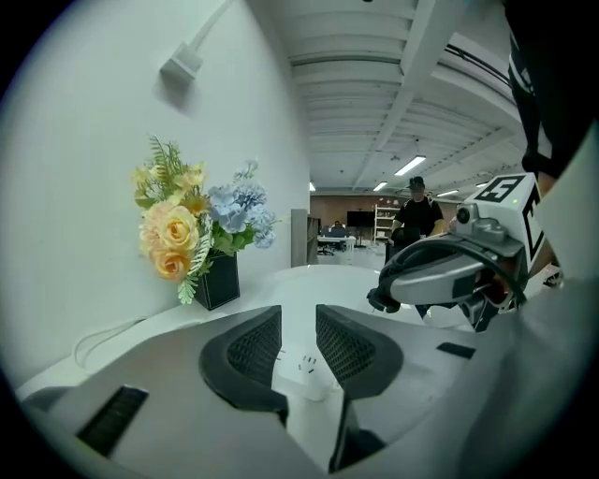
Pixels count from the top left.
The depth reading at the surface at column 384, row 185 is 4.23 meters.
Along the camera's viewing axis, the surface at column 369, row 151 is 3.09 meters out.
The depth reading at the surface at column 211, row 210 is 0.18 meters.
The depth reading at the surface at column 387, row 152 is 2.87 meters.
